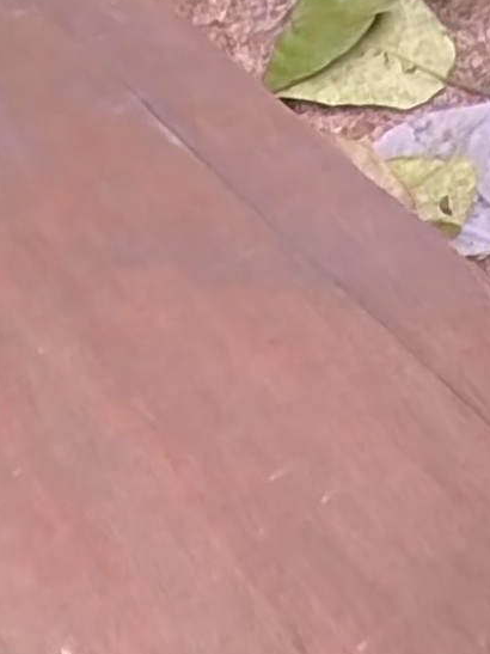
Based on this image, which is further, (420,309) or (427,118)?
(427,118)

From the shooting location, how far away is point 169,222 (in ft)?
1.517

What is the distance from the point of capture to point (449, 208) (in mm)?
501

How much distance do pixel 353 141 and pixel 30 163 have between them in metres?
0.211

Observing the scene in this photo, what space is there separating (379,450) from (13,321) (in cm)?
19.6

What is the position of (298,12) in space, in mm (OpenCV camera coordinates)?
(41, -240, 606)

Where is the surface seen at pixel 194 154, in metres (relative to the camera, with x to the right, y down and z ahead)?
(-0.031, -0.107, 0.492)

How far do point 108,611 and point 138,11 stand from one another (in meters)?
0.436

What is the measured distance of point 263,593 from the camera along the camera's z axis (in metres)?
0.340

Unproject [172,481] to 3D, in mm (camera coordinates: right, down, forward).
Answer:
(-33, 70, 367)

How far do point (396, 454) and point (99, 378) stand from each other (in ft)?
0.481

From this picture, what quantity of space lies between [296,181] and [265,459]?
0.608 ft

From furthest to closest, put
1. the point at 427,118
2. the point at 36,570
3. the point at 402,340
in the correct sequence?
the point at 427,118, the point at 402,340, the point at 36,570

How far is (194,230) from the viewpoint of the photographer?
0.459 meters

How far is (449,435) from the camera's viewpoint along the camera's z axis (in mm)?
385

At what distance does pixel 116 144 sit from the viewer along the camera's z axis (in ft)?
1.614

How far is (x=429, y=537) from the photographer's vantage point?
0.358 m

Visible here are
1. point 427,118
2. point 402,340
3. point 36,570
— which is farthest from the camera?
point 427,118

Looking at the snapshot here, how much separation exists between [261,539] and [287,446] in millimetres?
47

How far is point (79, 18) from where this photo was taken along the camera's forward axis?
0.565 metres

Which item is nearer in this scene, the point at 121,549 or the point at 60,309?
the point at 121,549

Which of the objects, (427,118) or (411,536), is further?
(427,118)

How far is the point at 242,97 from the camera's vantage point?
0.526m
